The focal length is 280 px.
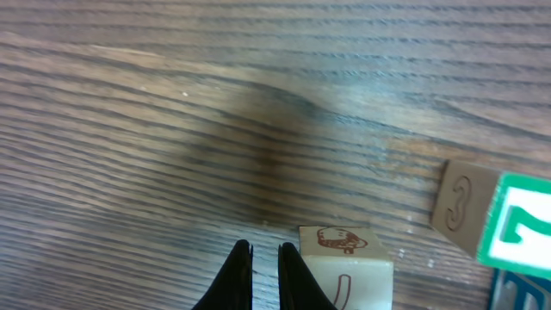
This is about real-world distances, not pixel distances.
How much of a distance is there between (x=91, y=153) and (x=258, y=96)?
7.9 cm

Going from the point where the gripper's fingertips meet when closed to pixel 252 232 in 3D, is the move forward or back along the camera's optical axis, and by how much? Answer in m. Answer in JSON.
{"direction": "forward", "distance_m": 0.026}

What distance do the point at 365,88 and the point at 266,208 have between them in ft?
0.21

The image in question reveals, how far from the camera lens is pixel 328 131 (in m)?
0.12

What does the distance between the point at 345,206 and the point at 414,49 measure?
6.9cm

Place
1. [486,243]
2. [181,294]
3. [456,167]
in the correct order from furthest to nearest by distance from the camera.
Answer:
[181,294], [456,167], [486,243]

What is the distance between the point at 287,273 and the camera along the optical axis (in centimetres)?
7.1

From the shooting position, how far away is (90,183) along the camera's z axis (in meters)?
0.12

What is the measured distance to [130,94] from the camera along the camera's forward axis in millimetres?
121

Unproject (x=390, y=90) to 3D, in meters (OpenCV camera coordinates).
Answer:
(0.047, -0.025, 0.112)

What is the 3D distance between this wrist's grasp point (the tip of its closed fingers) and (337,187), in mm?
41

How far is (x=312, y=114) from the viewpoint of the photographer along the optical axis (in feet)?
0.38

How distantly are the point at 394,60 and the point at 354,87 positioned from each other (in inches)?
0.74

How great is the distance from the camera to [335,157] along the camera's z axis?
0.380ft

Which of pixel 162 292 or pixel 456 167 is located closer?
pixel 456 167

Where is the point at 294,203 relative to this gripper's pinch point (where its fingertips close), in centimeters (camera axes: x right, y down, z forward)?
(0.9, -1.4, 2.4)

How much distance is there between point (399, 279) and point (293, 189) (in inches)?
2.34

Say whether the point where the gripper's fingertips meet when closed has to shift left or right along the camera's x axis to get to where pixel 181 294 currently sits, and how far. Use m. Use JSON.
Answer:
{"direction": "left", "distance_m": 0.041}

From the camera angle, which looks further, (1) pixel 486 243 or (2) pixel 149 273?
(2) pixel 149 273

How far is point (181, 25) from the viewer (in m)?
0.12

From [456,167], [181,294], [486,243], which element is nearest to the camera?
[486,243]

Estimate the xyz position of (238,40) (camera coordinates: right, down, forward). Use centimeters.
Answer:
(-1.4, -4.7, 11.5)

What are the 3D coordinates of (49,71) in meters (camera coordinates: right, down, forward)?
(-0.099, -0.037, 0.123)

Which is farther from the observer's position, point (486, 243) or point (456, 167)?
point (456, 167)

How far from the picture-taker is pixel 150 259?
0.413 feet

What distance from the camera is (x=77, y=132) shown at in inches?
4.88
